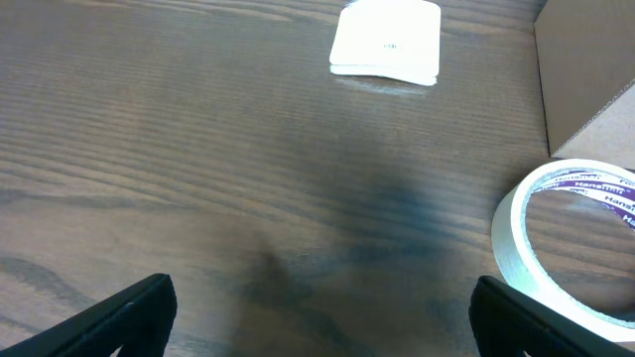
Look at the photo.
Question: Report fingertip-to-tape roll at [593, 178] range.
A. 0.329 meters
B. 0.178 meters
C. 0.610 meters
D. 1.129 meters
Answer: B

